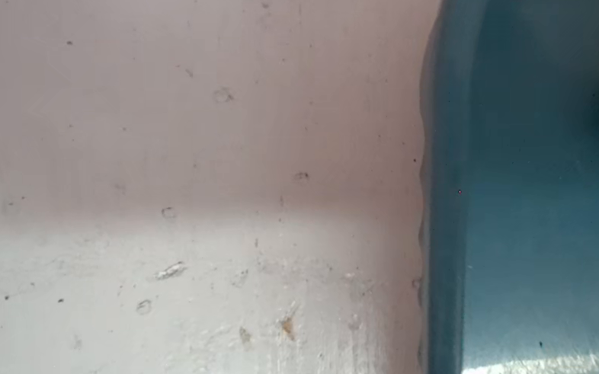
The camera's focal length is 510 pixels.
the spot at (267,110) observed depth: 0.143 m
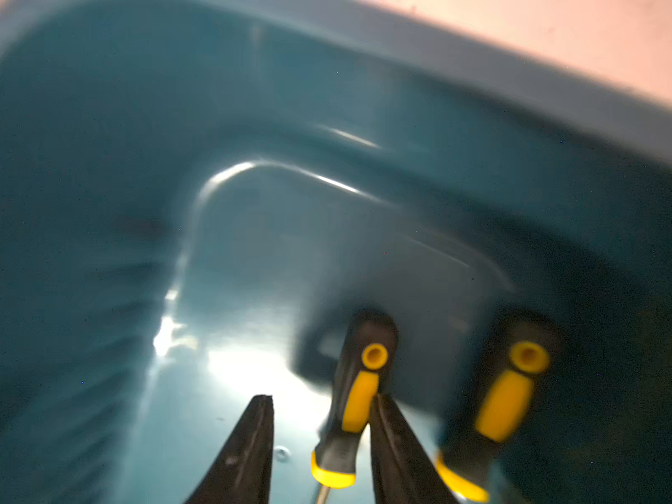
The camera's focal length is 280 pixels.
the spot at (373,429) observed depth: 0.088 m
